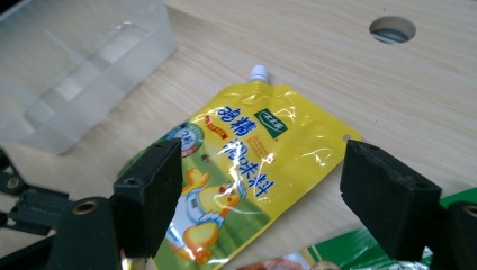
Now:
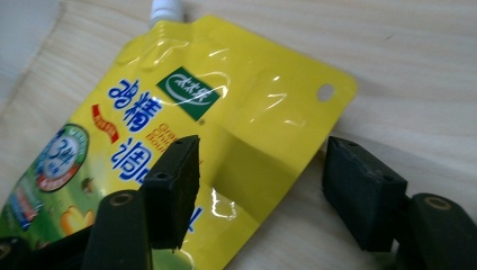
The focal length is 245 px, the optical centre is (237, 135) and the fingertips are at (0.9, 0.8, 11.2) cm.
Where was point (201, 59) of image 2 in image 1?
[279, 107]
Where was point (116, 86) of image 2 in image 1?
[222, 108]
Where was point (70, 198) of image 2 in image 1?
[193, 163]
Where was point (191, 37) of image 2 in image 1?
[273, 94]
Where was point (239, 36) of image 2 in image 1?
[300, 100]
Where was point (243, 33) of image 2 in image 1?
[303, 99]
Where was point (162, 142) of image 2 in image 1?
[254, 145]
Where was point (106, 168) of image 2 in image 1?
[219, 151]
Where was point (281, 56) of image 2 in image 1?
[323, 116]
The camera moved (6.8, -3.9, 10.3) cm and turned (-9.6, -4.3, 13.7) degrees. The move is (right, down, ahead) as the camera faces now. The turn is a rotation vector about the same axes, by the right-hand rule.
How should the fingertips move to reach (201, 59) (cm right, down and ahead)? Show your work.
Match in image 1: (279, 107)
Lens distortion: small
Without the rotation = (279, 107) rotated by (9.6, 4.3, -13.7) degrees = (287, 52)
Shift in x = 287 - 201 = 86 px
Pixels from centre = 287 - 237 = 50 px
Depth = (focal length * move right - pixels from centre * move ahead) / shift = (245 * 6.8 - 50 * 10.3) / 86 = (1666 - 515) / 86 = 1151 / 86 = 13.4 cm
Right of the camera = (x - centre x) * depth / focal length = (201 - 237) * 13.4 / 245 = -2.0 cm
Down from the camera = (y - centre y) * depth / focal length = (59 - 135) * 13.4 / 245 = -4.2 cm
Offset = (right, down, depth) - fingertips = (-2.0, -4.2, 13.4) - (0.9, 0.8, 11.2) = (-2.9, -5.0, 2.2) cm
Would closing now pinch that exact spot? no
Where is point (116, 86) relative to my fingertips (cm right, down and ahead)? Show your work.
Match in image 1: (222, 108)
Lens distortion: small
Without the rotation = (222, 108) rotated by (9.6, 4.3, -13.7) degrees = (229, 68)
Shift in x = 229 - 116 = 113 px
Pixels from centre = 229 - 237 = -8 px
Depth = (focal length * move right - pixels from centre * move ahead) / shift = (245 * 6.8 - (-8) * 10.3) / 113 = (1666 - (-82.4)) / 113 = 1748.4 / 113 = 15.5 cm
Right of the camera = (x - centre x) * depth / focal length = (116 - 237) * 15.5 / 245 = -7.7 cm
Down from the camera = (y - centre y) * depth / focal length = (86 - 135) * 15.5 / 245 = -3.1 cm
Offset = (right, down, depth) - fingertips = (-7.7, -3.1, 15.5) - (0.9, 0.8, 11.2) = (-8.6, -3.9, 4.3) cm
Would closing now pinch that exact spot? no
